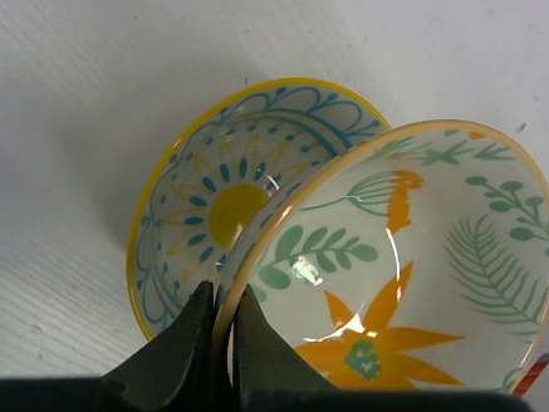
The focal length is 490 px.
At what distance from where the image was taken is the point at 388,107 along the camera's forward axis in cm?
25.9

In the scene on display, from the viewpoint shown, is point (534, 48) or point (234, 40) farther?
point (534, 48)

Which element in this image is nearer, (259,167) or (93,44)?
(93,44)

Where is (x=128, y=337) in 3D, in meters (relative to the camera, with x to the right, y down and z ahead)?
(-0.066, 0.059, 0.215)

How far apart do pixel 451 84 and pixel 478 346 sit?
0.523 feet

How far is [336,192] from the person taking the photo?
0.162 m

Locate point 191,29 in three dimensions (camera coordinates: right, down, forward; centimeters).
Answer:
(-3.4, -7.1, 20.0)

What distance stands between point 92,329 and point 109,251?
3.6cm

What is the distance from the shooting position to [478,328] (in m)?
0.170

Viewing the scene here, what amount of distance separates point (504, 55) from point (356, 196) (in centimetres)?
18.3

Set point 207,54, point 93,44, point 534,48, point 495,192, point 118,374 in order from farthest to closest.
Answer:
1. point 534,48
2. point 207,54
3. point 93,44
4. point 495,192
5. point 118,374

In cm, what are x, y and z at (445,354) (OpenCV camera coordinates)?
(6.0, 5.2, 17.1)

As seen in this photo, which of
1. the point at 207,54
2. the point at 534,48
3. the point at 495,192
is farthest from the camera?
the point at 534,48

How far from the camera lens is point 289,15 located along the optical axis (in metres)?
0.220

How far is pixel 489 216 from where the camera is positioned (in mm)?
165

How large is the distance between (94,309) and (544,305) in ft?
0.561

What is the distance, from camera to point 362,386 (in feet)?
0.561

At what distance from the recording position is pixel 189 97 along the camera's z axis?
8.10 inches

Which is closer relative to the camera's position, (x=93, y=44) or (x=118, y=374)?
(x=118, y=374)

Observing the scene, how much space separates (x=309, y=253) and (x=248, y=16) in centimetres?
10.8

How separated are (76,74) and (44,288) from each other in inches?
3.36

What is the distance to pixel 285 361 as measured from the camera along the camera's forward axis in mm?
86

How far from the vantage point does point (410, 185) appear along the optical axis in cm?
16.5
